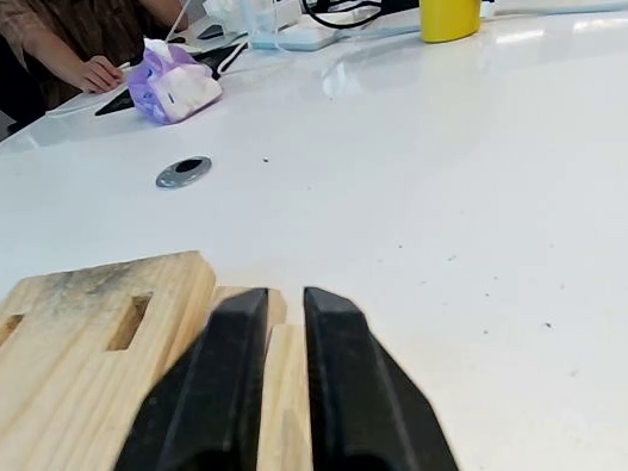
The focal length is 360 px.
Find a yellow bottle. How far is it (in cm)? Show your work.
Location: (449, 4)
Edges: (421, 11), (479, 11)
Apparent span = 479 − 421 = 58 px
True span ≈ 6.5 cm
Distance = focal length × true span / apparent span = 360 × 6.5 / 58 = 40.3 cm
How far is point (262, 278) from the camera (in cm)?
21.4
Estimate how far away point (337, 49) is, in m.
0.536
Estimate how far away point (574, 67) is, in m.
0.296
